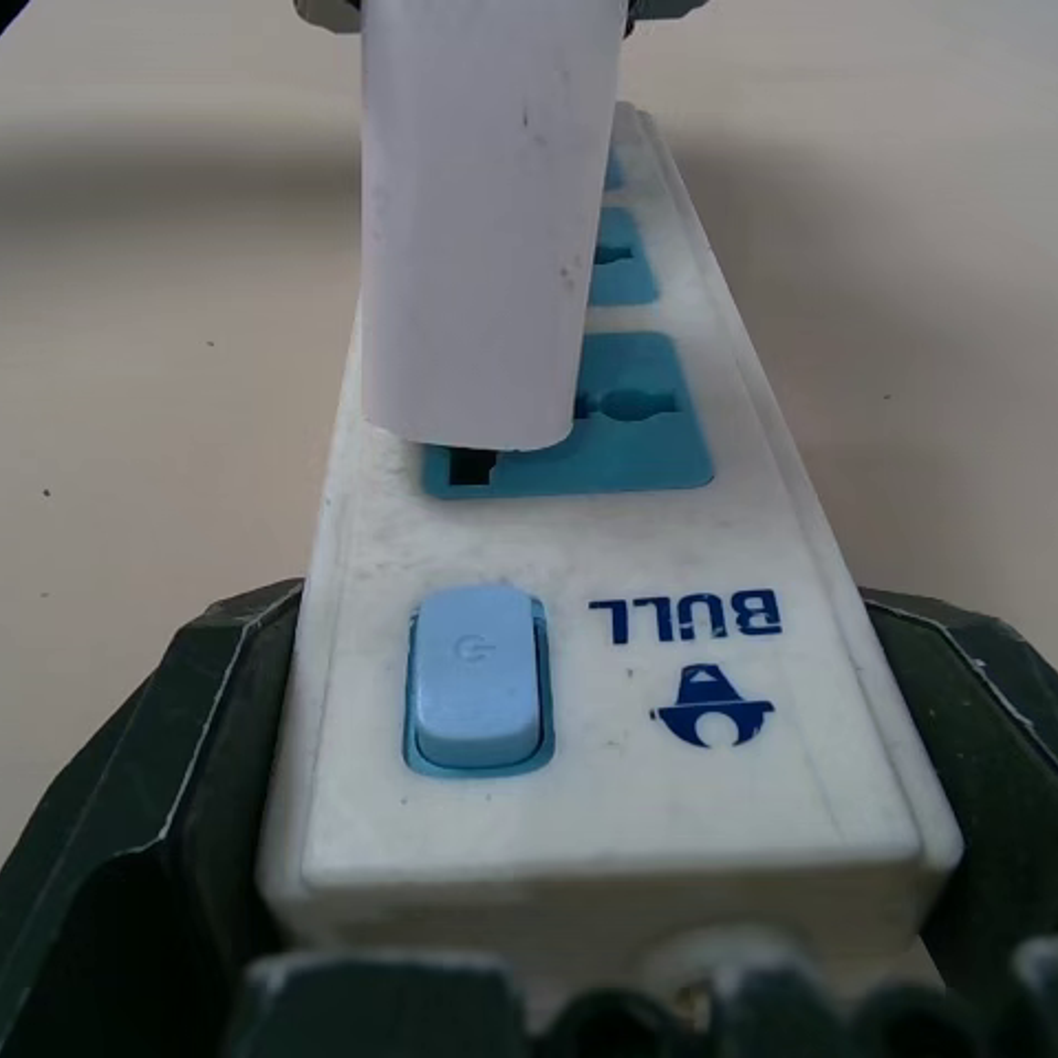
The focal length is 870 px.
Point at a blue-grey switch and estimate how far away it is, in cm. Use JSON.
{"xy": [477, 640], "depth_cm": 7.5}
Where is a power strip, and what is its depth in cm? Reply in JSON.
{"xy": [737, 781], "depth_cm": 6.8}
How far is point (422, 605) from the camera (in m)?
0.08
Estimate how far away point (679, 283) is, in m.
0.13
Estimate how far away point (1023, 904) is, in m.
0.06
